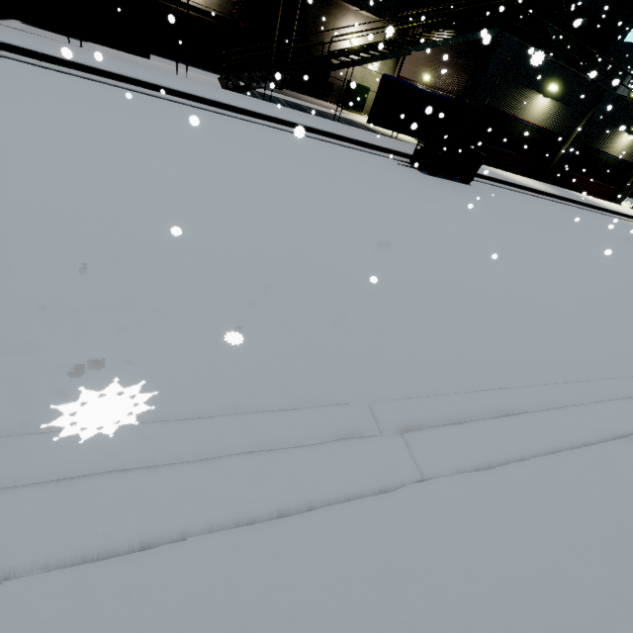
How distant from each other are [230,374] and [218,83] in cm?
1568

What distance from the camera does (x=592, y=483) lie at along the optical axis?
2.47m

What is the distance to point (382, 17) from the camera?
17.6 m

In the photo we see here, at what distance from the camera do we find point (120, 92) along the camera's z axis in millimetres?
8422

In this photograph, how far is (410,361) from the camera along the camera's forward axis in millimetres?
3395

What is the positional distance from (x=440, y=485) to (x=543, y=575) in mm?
686

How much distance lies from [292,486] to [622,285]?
1020 cm

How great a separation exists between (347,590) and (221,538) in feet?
2.18

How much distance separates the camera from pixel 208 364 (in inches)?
103

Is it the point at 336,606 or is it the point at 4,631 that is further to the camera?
the point at 336,606

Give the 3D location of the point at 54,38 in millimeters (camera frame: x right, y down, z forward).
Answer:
(-9105, -9690, 11016)

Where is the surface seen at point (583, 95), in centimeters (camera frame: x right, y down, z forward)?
(1298, -1077, 1541)

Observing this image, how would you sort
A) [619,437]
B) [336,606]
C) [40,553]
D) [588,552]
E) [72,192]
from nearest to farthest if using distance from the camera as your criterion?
[40,553] → [336,606] → [588,552] → [619,437] → [72,192]

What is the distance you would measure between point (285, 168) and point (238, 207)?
2920 millimetres

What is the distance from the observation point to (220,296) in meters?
3.32

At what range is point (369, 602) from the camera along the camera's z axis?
4.98ft

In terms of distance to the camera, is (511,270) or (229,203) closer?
(229,203)

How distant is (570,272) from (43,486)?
971 cm

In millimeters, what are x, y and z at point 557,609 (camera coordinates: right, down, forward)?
(1315, 1601, 1728)

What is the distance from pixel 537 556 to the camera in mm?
1919

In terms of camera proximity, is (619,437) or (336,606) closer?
(336,606)

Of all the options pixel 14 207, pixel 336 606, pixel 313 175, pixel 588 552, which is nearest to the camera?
pixel 336 606

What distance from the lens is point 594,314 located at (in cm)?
596
